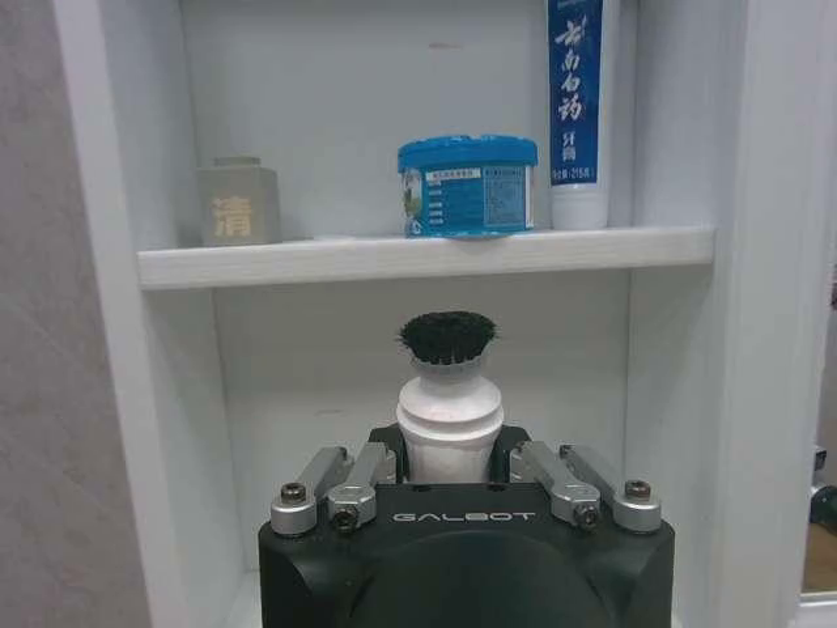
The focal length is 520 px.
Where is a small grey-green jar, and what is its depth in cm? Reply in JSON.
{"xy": [238, 199], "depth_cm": 26.1}
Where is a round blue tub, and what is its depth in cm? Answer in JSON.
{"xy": [470, 187], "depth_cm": 22.8}
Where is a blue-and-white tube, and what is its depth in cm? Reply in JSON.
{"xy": [576, 110], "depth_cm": 28.2}
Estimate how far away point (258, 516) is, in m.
0.340
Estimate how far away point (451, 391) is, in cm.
17.9
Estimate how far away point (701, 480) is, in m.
0.256
